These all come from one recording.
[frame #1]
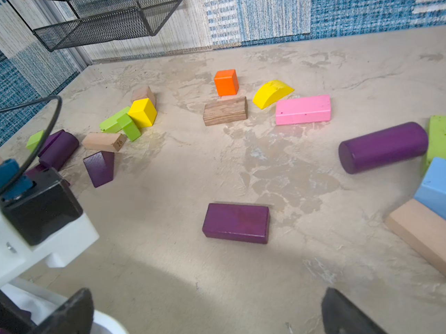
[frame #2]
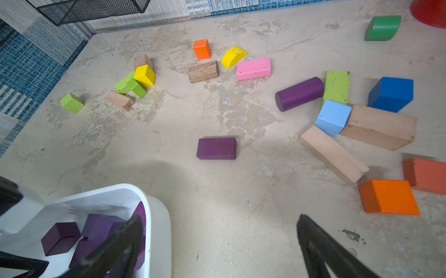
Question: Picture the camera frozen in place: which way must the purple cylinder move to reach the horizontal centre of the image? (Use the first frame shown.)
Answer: left

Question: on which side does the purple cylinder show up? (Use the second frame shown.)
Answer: right

